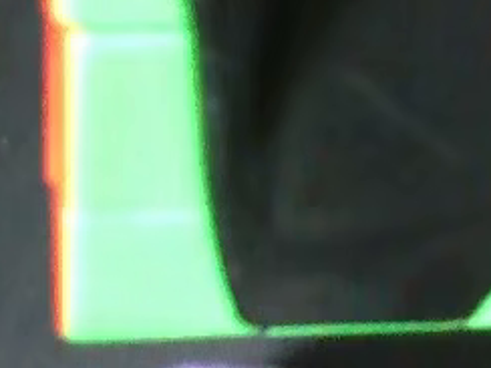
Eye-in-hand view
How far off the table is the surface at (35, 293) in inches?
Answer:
It's 0.0 inches up.
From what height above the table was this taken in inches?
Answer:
The camera is at 13.9 inches.
